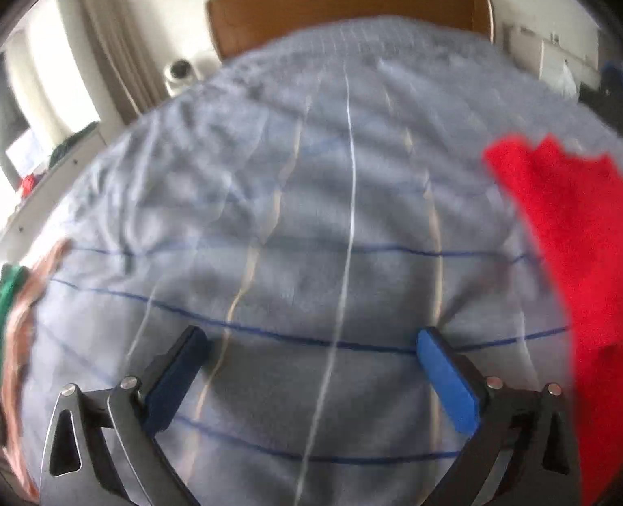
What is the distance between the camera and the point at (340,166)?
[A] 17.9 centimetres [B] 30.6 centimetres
A
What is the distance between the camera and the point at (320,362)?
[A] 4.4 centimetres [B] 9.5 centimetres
B
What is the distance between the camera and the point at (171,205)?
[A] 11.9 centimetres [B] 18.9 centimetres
B
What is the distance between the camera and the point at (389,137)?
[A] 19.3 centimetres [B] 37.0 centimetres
A
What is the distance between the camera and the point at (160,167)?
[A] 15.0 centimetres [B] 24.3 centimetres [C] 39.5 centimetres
B
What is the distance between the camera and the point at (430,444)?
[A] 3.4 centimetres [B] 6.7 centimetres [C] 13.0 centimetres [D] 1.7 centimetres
B
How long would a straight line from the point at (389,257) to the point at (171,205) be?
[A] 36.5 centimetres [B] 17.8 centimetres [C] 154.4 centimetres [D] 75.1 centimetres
B
